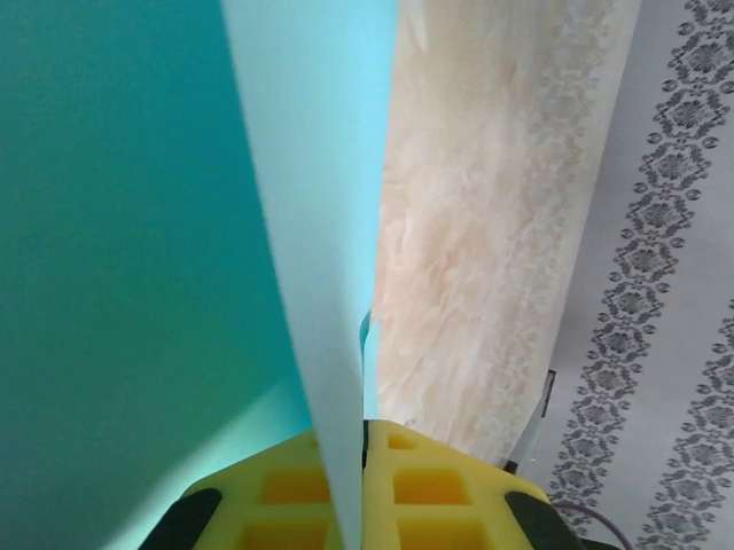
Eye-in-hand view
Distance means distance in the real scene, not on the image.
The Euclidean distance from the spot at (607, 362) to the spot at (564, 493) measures 0.232 metres.
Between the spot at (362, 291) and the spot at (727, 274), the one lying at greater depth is the spot at (727, 274).
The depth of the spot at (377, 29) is 0.104 metres.
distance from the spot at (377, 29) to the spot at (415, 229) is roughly 0.063 metres
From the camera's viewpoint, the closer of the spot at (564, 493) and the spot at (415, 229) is the spot at (415, 229).
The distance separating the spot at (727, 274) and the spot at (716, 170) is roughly 0.123 metres.
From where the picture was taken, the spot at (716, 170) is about 0.509 metres away.
